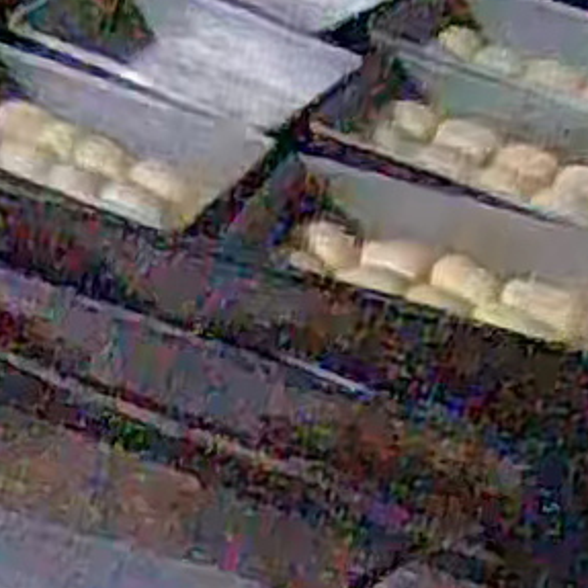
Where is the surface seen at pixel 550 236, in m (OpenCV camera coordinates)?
(0.136, -0.030, 0.788)

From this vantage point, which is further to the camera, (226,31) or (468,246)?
(226,31)

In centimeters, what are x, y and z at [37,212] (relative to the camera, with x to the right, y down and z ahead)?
(-13.5, -4.4, 74.8)

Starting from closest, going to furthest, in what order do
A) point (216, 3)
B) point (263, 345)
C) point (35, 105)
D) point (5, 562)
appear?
point (5, 562) < point (263, 345) < point (35, 105) < point (216, 3)

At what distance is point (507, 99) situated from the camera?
0.902 meters

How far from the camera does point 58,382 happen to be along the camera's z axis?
782mm

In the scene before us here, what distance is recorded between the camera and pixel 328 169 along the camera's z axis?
0.808m

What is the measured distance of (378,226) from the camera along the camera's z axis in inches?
31.06

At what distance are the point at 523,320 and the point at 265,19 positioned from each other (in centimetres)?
28.7

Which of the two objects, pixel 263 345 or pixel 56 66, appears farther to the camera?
pixel 56 66

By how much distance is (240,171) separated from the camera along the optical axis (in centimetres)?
82.5

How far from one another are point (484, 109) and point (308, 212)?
0.547ft

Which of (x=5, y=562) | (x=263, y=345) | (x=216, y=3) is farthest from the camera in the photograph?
(x=216, y=3)

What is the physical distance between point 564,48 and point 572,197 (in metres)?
0.134

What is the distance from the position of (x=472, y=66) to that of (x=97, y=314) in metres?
0.311

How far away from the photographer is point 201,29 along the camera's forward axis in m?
0.924

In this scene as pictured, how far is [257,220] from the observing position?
2.535 feet

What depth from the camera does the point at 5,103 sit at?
0.844m

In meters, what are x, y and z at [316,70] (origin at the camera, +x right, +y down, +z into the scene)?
(0.013, -0.138, 0.904)

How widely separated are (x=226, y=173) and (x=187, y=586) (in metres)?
0.257

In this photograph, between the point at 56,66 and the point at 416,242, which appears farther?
the point at 56,66

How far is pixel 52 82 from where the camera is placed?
0.859m

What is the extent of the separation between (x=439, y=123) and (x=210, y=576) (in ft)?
1.089
